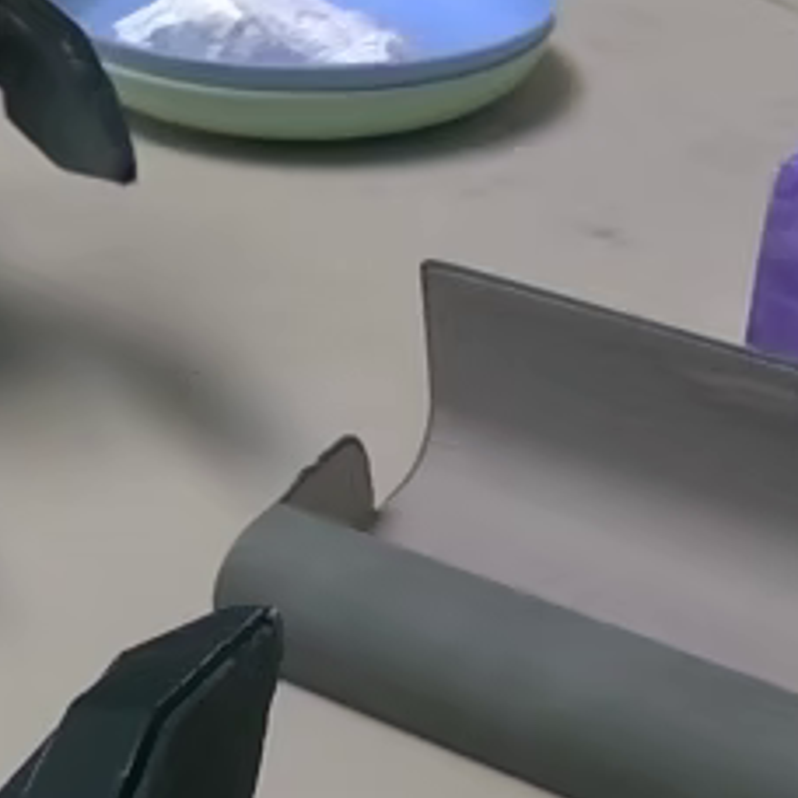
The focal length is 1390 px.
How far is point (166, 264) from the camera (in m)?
0.410
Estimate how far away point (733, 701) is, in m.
0.235
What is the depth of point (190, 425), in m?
0.343
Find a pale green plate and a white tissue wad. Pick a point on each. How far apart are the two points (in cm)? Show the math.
Pale green plate: at (278, 117), depth ~ 46.3 cm
White tissue wad: at (239, 15), depth ~ 46.7 cm
Difference in the image plane ~ 3.8 cm
Depth difference = 46.7 - 46.3 = 0.4 cm
Distance = sqrt(difference in the image plane**2 + depth difference**2) = sqrt(3.8**2 + 0.4**2) = 3.8 cm
